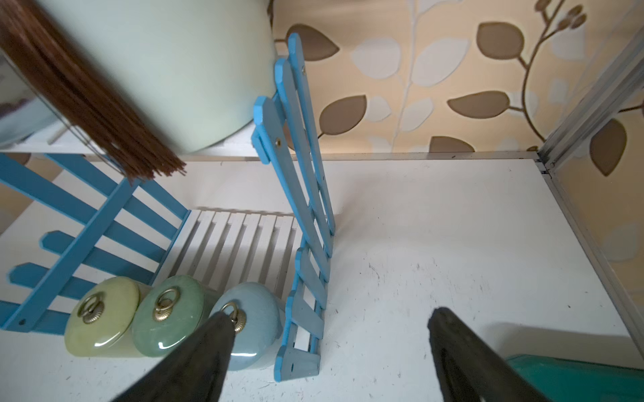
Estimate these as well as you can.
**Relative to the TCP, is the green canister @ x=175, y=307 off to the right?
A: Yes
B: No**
B: No

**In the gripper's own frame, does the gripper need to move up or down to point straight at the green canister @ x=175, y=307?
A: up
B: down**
B: down

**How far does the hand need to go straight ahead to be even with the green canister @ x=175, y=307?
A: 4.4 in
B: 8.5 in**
A: 4.4 in

